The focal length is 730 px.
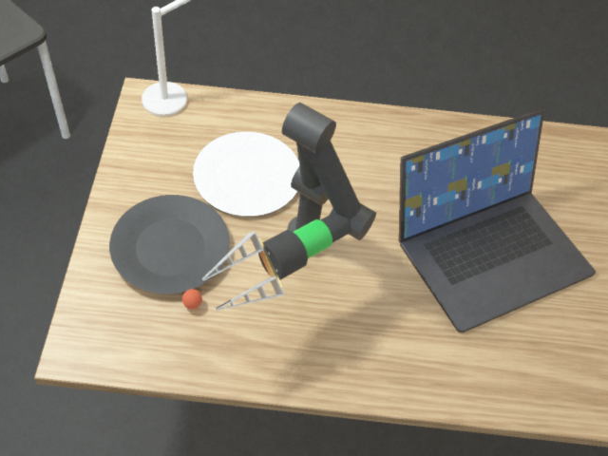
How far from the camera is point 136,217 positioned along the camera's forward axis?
5.092 feet

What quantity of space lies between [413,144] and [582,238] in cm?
43.6

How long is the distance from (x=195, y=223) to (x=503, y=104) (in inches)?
65.50

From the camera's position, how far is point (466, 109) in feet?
9.138

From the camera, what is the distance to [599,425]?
4.563ft

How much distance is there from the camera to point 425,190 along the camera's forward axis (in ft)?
4.995

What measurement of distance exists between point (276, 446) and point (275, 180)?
0.773 m

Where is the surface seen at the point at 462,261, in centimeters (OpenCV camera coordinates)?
(33.6, 7.2, 156.1)

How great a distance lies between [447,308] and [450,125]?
0.525m

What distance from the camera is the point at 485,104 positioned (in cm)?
280.8

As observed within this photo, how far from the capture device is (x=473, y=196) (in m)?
1.602

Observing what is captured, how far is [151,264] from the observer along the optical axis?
1500 mm

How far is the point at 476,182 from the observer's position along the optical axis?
62.33 inches

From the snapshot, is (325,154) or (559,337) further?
(559,337)

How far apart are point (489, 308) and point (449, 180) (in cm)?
27.6

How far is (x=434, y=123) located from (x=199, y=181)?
606 mm

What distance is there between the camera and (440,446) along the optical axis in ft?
6.634

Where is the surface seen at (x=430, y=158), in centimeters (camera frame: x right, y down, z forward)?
(25.6, -14.1, 147.9)

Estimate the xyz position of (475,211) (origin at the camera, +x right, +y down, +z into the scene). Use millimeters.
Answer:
(381, -37, 1634)
